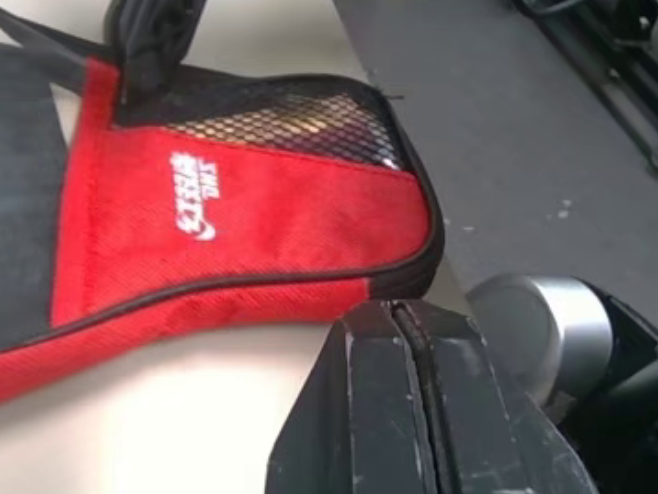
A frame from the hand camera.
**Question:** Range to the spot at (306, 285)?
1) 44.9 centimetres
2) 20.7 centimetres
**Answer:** 2

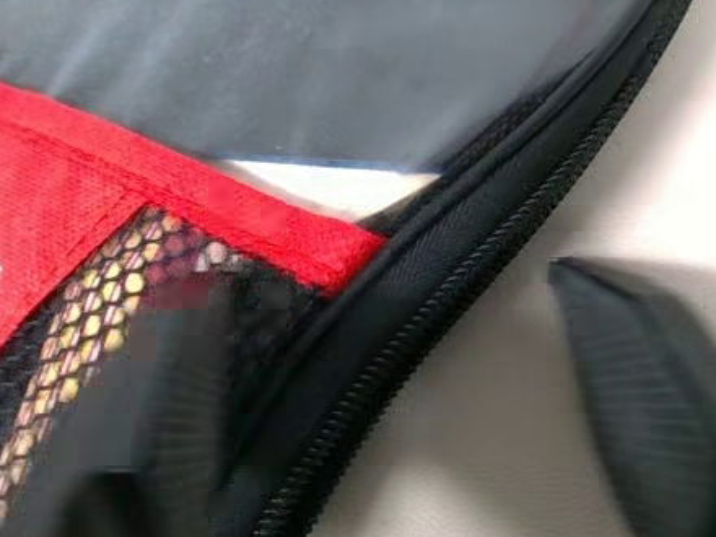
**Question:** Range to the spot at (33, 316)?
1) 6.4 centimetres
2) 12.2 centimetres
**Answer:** 2

